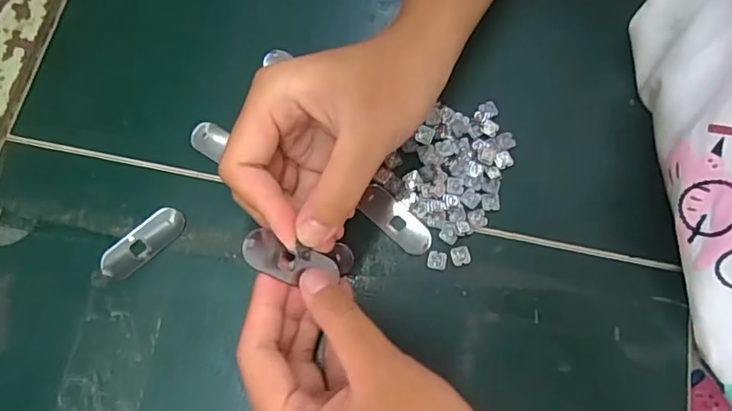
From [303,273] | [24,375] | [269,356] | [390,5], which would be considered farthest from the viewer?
[390,5]

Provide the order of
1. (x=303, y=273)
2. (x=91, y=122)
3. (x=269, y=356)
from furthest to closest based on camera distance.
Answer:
(x=91, y=122) > (x=303, y=273) > (x=269, y=356)

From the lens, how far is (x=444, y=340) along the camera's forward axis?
27.8 cm

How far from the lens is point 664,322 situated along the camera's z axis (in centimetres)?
28.3

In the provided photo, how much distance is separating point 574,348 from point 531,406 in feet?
0.128

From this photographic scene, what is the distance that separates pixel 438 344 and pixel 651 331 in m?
0.117

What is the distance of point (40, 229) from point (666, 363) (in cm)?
35.1

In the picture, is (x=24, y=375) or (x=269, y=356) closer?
(x=269, y=356)

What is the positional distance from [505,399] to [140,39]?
299mm

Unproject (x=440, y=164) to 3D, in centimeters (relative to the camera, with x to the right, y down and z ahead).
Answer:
(4.3, -2.4, 30.1)

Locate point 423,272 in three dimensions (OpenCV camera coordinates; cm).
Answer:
(3.2, 3.7, 28.5)

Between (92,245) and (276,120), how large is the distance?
14.3 cm

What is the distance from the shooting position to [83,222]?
0.289m

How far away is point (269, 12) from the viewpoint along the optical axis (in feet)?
1.100

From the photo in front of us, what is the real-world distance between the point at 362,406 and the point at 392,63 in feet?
0.478

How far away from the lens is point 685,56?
10.97 inches

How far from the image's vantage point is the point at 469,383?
0.890 ft

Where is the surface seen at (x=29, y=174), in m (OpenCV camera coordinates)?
(-0.193, -0.018, 0.296)

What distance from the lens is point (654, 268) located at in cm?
29.2

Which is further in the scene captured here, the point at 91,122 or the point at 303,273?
the point at 91,122

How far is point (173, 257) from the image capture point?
286mm

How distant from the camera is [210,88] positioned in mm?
314

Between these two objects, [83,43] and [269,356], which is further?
[83,43]
